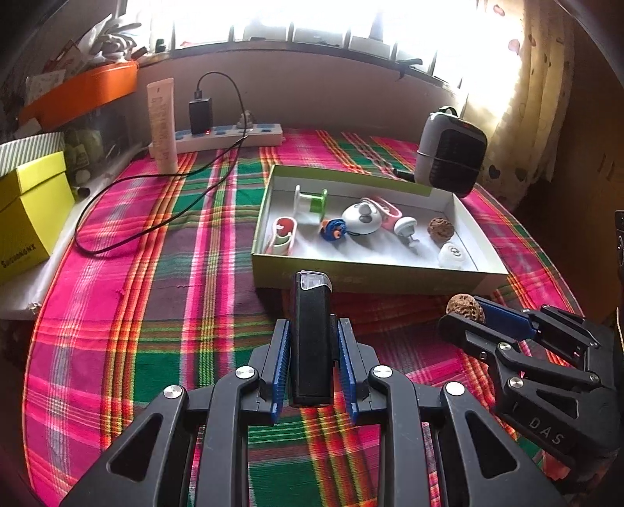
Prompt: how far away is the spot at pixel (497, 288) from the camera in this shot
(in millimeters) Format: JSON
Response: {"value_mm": 217}

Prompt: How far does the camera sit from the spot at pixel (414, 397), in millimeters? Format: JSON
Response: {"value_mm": 63}

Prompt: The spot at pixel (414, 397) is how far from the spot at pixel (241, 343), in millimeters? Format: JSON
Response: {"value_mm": 120}

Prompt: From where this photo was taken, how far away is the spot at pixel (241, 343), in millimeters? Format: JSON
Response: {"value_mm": 152}

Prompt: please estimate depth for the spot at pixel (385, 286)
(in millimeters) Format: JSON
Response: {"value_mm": 183}

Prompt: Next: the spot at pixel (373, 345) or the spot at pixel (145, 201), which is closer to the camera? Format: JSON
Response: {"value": "spot at pixel (373, 345)"}

